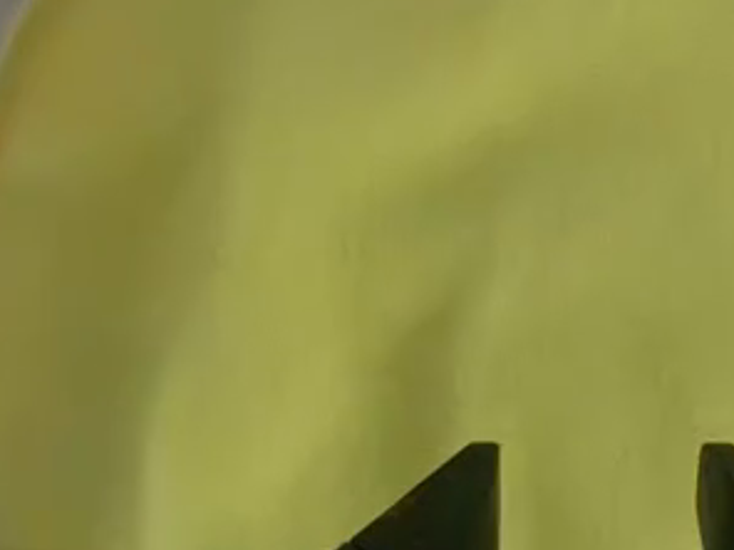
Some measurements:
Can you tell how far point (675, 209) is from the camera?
Estimated at 15.3 cm.

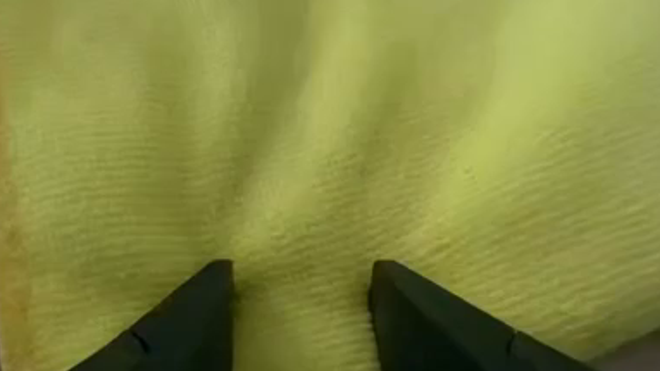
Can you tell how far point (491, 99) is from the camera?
Estimated at 13.8 cm.

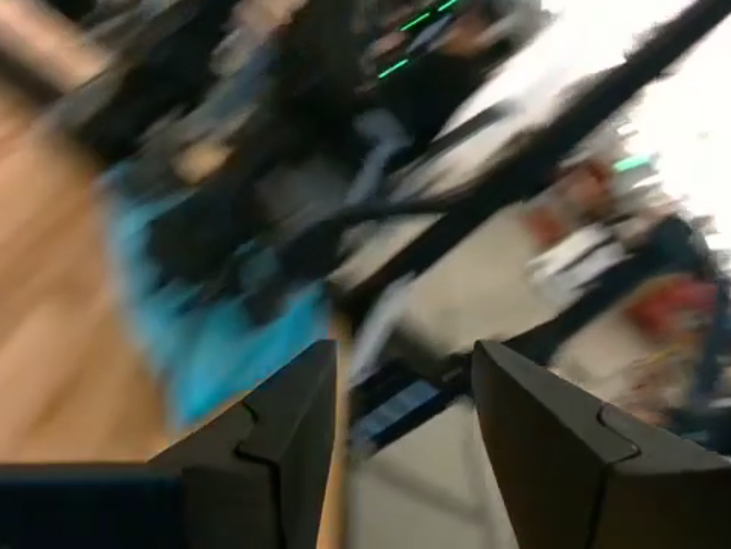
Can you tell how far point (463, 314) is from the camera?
Estimated at 321.4 cm.

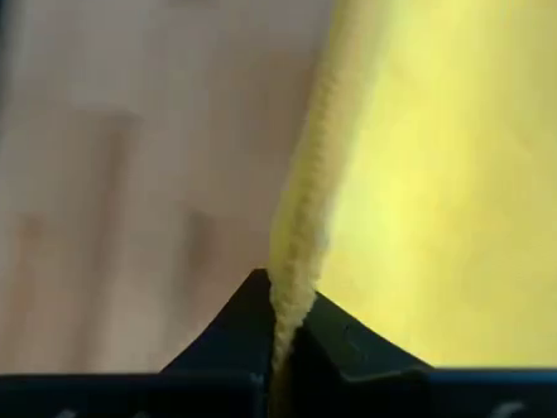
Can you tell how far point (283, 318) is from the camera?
Estimated at 8.0 cm.

